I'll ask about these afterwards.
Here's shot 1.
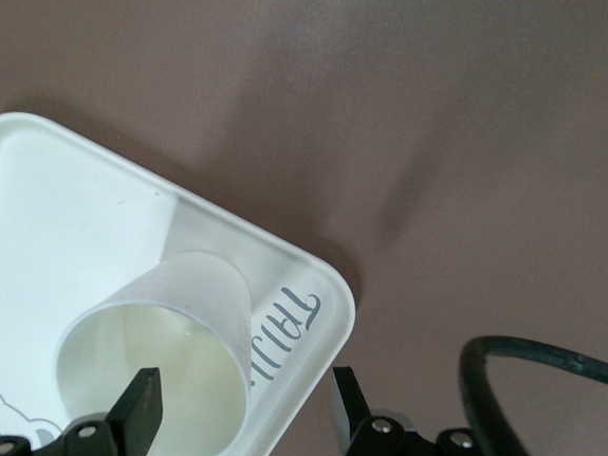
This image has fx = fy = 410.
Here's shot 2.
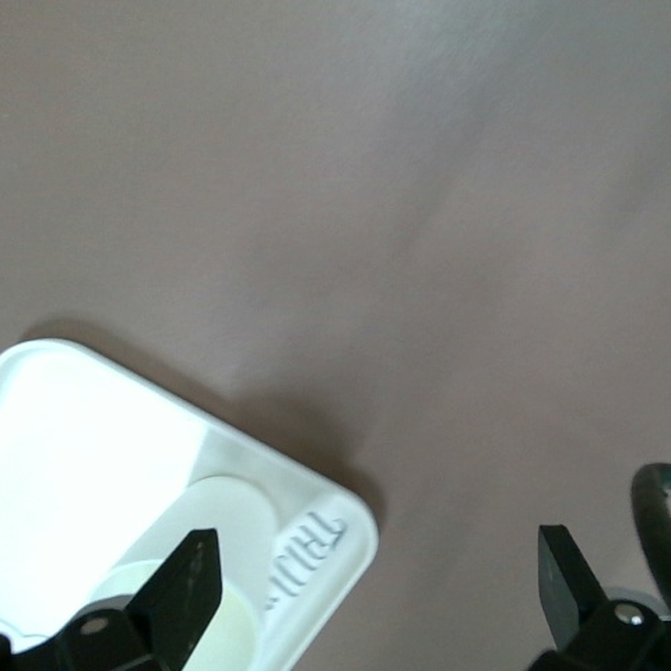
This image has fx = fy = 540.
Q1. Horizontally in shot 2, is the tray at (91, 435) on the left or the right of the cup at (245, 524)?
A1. left

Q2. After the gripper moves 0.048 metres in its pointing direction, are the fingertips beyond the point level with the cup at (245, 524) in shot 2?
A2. Nope

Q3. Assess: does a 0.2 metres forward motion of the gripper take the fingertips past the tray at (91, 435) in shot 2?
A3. Yep

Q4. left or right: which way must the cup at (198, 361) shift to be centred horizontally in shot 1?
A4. right

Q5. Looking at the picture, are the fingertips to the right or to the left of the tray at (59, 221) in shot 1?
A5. right

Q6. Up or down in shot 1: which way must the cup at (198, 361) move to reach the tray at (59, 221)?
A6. up

